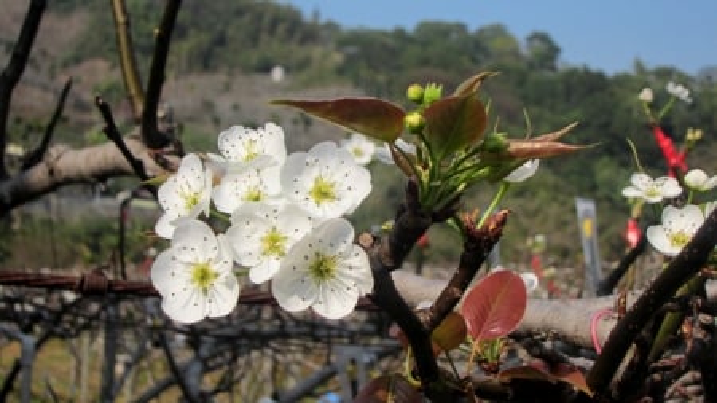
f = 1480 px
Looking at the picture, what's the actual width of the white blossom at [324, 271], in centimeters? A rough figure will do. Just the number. 3
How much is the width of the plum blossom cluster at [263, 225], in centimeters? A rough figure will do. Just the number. 8
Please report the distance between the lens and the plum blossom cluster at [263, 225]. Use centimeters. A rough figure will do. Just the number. 52
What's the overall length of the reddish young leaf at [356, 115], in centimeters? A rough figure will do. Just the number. 5
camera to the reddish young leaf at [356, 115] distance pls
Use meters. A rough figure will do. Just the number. 0.51
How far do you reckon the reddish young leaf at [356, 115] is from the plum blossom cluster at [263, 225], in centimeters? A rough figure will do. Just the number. 5
